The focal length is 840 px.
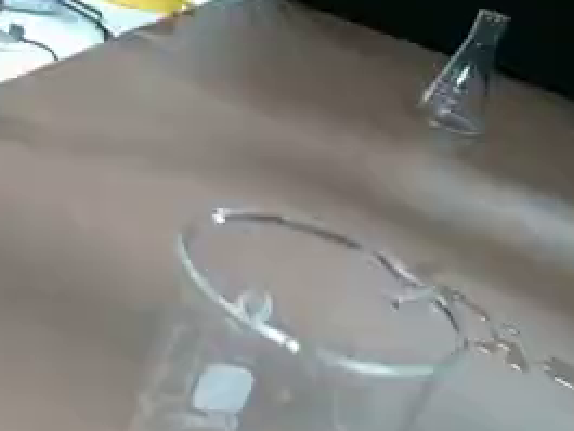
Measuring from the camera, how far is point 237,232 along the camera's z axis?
0.285 m

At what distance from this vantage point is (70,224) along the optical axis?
50.6 cm

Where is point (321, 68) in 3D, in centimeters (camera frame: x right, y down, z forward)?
(4.3, -20.1, 118.3)

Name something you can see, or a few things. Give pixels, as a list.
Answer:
- beaker [256,429]
- conical flask [466,74]

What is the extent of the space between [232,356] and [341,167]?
1.832 feet

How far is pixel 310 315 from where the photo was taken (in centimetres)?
29.8

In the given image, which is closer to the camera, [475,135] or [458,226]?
[458,226]

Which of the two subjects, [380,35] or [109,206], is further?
[380,35]

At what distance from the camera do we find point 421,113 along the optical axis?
1120 mm

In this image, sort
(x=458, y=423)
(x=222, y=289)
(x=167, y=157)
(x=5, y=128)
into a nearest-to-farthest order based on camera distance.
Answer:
1. (x=222, y=289)
2. (x=458, y=423)
3. (x=5, y=128)
4. (x=167, y=157)

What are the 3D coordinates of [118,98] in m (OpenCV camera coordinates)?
(-0.156, -0.108, 0.766)

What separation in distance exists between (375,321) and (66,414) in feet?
0.460

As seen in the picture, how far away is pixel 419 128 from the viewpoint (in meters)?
1.040

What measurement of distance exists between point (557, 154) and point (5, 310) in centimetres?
91.1

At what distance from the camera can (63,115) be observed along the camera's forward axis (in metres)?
0.674

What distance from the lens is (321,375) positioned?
0.244 metres

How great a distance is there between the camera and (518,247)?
0.761 metres

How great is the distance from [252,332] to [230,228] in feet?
0.177
